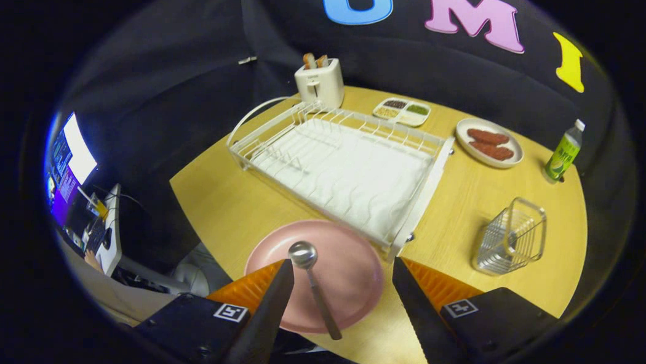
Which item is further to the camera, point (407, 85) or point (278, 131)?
point (407, 85)

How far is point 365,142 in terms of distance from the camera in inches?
17.36

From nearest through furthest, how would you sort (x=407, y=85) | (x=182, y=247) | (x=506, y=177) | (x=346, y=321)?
(x=346, y=321), (x=506, y=177), (x=407, y=85), (x=182, y=247)

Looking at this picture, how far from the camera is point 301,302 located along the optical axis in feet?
0.742

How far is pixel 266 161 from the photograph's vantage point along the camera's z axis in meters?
0.465

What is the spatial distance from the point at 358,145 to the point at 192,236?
3.792ft

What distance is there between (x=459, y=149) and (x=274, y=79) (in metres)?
0.975

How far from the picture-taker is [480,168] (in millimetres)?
344

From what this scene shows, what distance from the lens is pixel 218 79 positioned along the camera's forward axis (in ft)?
2.495

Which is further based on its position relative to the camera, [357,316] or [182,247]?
[182,247]

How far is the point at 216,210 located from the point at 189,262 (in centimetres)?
104.1

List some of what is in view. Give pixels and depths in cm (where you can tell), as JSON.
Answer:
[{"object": "toaster", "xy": [319, 81], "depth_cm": 50.0}, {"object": "white dish rack", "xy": [339, 165], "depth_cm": 40.3}, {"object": "green bottle", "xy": [563, 151]}, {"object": "lit monitor", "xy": [71, 160]}, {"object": "wire basket", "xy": [511, 238]}, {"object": "pink plate", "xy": [347, 262], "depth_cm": 25.7}]

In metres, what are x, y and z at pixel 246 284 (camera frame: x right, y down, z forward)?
(-0.048, 0.070, 0.100)

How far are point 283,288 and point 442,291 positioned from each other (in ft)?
0.317

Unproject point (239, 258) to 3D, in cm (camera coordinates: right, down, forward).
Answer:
(-14.5, 14.6, 29.6)

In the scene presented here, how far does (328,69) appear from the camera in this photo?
48.7cm

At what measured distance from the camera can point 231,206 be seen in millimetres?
391

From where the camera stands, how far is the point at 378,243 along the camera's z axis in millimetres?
252
